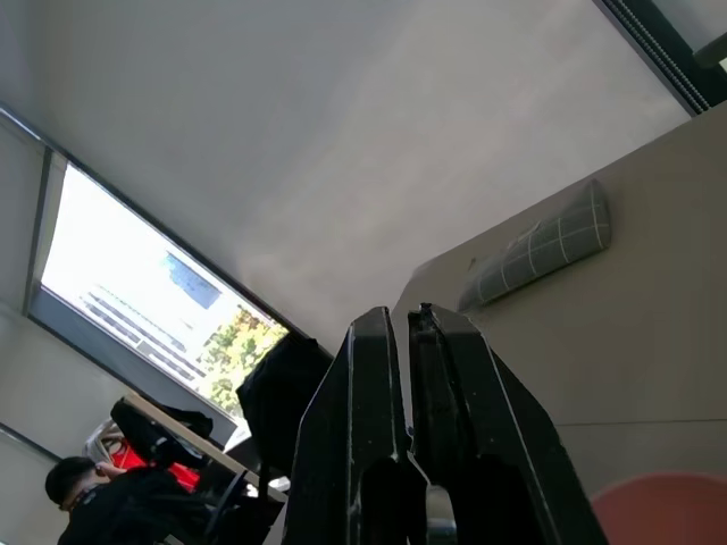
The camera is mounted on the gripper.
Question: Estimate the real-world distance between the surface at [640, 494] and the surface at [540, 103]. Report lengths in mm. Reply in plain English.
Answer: roughly 700mm

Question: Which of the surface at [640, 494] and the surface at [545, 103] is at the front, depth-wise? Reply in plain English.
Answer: The surface at [640, 494], by the look of it.

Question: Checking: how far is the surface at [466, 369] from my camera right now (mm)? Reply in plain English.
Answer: Roughly 70mm from the viewpoint.

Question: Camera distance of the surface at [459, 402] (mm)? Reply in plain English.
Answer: 67mm, roughly.

